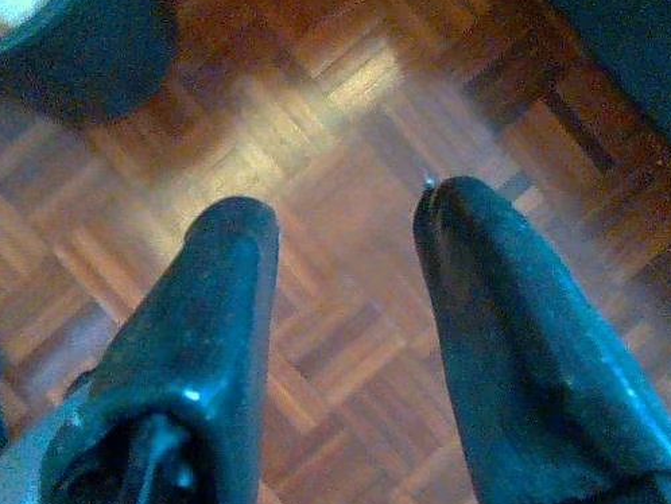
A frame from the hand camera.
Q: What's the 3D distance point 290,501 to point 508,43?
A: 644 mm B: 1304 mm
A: A
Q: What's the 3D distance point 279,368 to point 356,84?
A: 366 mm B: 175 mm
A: A
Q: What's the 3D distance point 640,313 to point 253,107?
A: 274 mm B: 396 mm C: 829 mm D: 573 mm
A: D
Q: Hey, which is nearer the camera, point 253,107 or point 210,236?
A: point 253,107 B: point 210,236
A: B
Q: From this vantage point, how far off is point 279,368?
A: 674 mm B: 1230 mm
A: A
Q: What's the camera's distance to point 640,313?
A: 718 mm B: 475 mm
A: A
